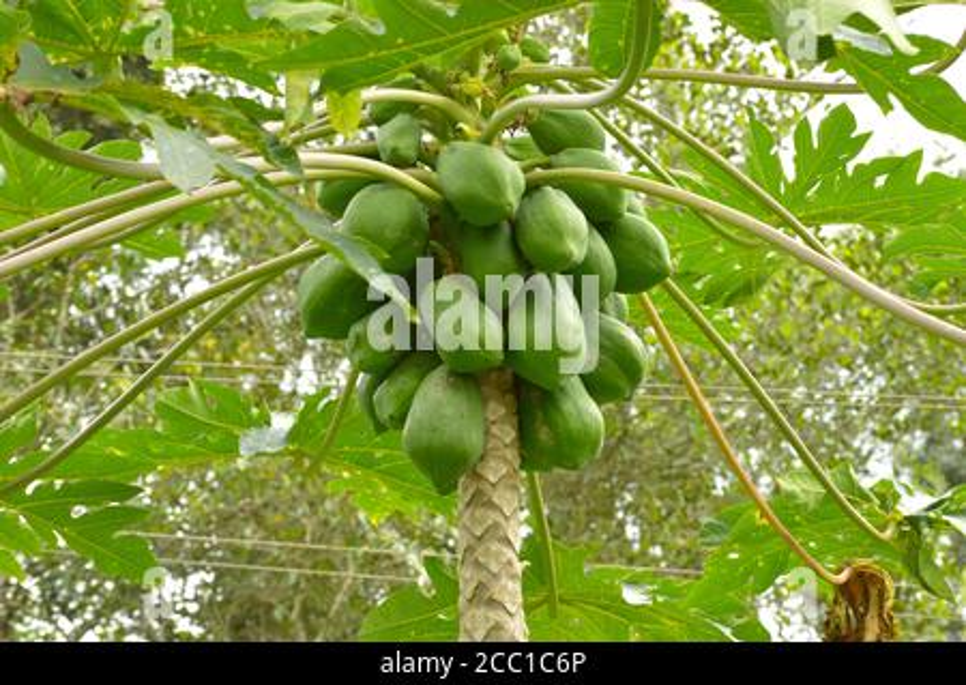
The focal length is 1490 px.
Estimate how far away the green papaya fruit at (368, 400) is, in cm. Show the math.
Opposite edges: (369, 374), (374, 432)
True span ≈ 6.8 cm
Span in pixels = √((374 − 369)² + (432 − 374)²) = 58 px
Distance from the camera = focal length × true span / span in pixels = 1490 × 6.8 / 58 = 174.7 cm
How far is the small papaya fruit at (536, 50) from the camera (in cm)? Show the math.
Opposite edges: (520, 42), (549, 59)
True span ≈ 4.3 cm
Span in pixels = √((549 − 520)² + (59 − 42)²) = 34 px
Distance from the camera = focal length × true span / span in pixels = 1490 × 4.3 / 34 = 188.4 cm
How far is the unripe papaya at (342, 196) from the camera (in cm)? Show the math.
Opposite edges: (320, 183), (374, 183)
True span ≈ 6.5 cm
Span in pixels = 374 − 320 = 54 px
Distance from the camera = focal length × true span / span in pixels = 1490 × 6.5 / 54 = 179.4 cm
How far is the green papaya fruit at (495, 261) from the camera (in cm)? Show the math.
Opposite edges: (460, 227), (484, 297)
True span ≈ 8.0 cm
Span in pixels = √((484 − 460)² + (297 − 227)²) = 74 px
Distance from the camera = focal length × true span / span in pixels = 1490 × 8.0 / 74 = 161.1 cm
